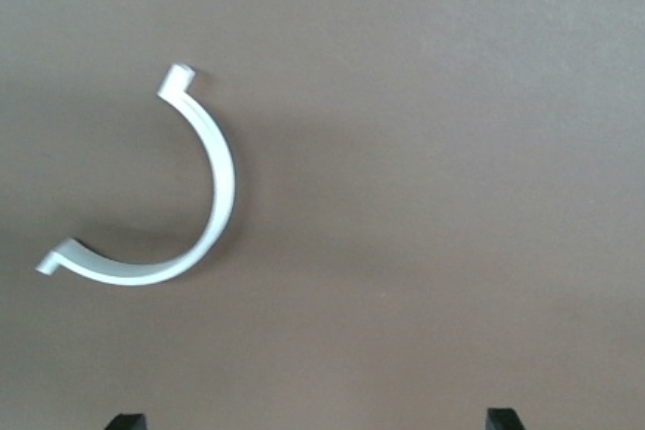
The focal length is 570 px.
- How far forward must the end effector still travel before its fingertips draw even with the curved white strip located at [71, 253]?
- Around 276 millimeters.
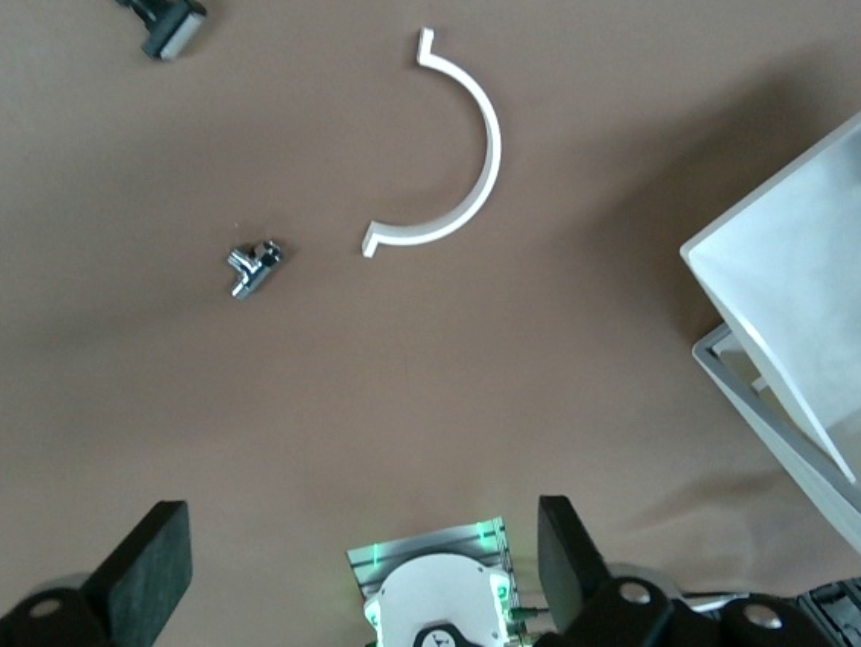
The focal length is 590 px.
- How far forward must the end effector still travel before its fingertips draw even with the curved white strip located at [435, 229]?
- Around 367 millimeters.
